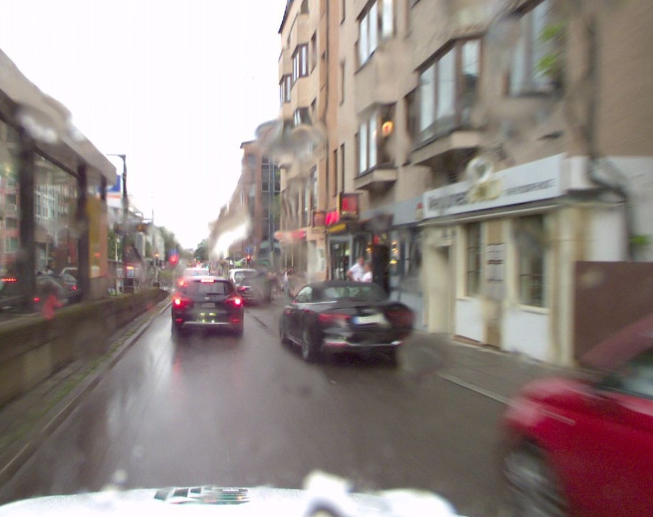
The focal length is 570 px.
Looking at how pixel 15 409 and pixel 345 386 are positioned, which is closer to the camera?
pixel 15 409

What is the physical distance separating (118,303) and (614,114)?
10103 mm

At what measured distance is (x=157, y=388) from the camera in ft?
23.9

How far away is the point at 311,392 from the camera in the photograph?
24.5 feet

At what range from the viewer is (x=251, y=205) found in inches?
2816

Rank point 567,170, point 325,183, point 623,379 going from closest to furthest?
point 623,379 → point 567,170 → point 325,183

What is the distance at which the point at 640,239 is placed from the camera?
32.6 ft

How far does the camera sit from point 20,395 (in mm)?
5849

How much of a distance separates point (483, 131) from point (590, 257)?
11.4 ft

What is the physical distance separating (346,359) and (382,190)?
955 centimetres

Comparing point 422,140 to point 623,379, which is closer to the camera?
point 623,379

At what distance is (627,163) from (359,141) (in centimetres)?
1009

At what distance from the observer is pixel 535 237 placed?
35.9 feet

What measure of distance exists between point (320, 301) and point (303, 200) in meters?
22.5

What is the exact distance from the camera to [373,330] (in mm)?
9755

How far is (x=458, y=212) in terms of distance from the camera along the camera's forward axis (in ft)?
43.2

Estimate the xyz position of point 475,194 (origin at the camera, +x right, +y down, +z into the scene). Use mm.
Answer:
(2737, -1236, 12327)

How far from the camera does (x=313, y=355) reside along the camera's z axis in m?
10.0

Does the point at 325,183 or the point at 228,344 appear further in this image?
the point at 325,183

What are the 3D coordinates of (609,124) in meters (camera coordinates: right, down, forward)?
(4.04, -1.97, 9.85)

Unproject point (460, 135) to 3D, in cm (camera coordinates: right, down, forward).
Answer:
(244, -237, 1223)

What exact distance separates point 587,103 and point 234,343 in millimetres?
7700

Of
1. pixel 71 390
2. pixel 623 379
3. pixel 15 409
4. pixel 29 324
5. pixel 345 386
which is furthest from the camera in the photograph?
pixel 345 386
